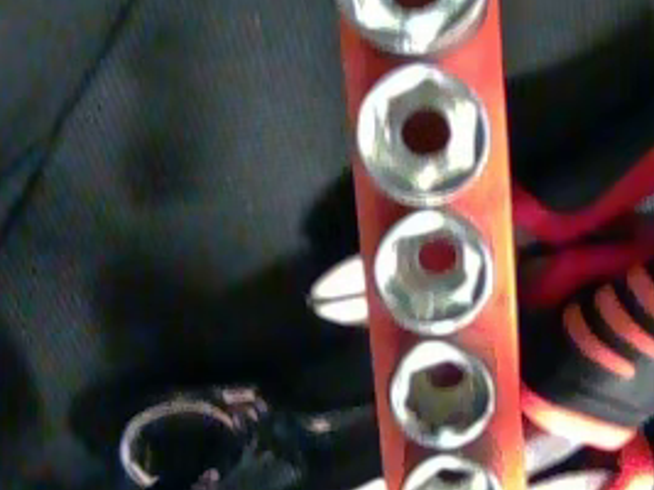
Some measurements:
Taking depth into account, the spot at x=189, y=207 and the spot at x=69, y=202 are 16 mm apart.
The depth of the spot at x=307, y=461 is 123 mm.
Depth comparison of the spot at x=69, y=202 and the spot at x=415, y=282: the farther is the spot at x=69, y=202.
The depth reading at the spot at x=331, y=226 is 118 mm.
